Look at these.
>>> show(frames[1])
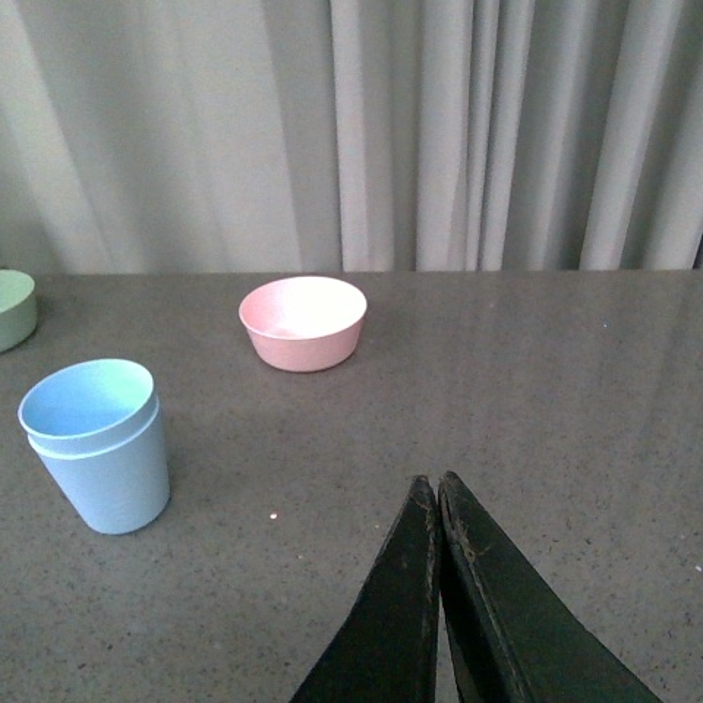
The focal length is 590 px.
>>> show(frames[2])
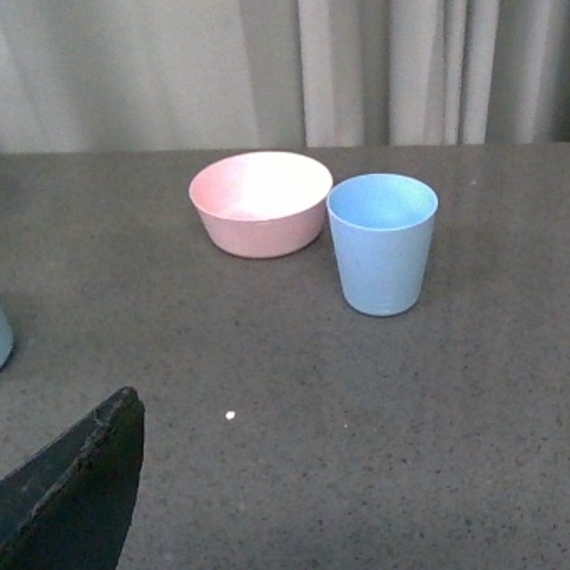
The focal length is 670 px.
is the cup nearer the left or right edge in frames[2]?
Right.

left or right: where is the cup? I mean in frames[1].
Left.

